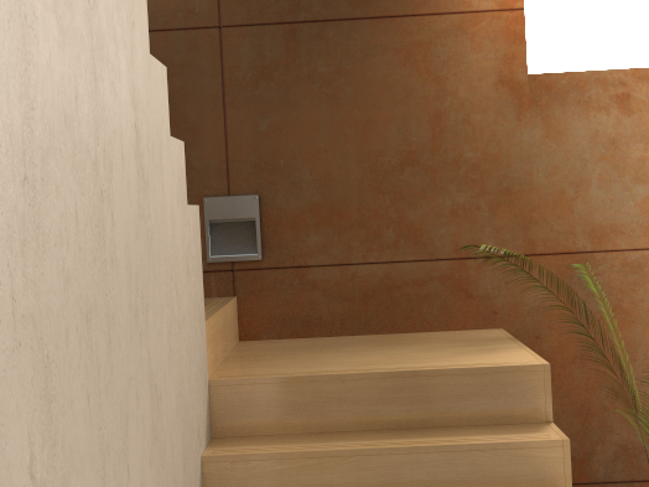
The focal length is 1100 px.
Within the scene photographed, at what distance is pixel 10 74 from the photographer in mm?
1485

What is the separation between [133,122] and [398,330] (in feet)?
7.30

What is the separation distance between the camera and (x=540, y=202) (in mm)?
4359

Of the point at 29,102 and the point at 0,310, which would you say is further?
the point at 29,102

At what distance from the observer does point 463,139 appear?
171 inches

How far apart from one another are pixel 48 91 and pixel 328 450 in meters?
1.74

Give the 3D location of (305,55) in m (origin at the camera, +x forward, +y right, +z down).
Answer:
(4.36, -0.08, -0.75)

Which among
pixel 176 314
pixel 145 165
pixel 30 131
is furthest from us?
pixel 176 314

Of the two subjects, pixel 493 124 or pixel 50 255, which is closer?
pixel 50 255

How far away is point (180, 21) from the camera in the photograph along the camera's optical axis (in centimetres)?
436

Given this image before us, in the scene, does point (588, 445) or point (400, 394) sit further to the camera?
point (588, 445)

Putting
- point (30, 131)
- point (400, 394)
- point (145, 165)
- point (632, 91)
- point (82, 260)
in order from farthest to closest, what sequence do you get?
point (632, 91), point (400, 394), point (145, 165), point (82, 260), point (30, 131)

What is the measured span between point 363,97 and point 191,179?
29.9 inches

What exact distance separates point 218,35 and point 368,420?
5.81ft

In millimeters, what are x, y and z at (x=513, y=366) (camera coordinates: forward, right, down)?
(3378, 577, 375)

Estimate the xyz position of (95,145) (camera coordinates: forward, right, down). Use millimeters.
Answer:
(1988, -416, -178)

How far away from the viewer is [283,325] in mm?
4387

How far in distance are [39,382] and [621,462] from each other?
331 centimetres

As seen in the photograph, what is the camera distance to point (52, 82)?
1.70 meters

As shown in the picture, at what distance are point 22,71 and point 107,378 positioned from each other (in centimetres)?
66

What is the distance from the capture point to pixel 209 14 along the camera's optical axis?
436cm

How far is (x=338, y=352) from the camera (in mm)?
3893

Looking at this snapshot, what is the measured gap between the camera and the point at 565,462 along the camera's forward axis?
313 centimetres
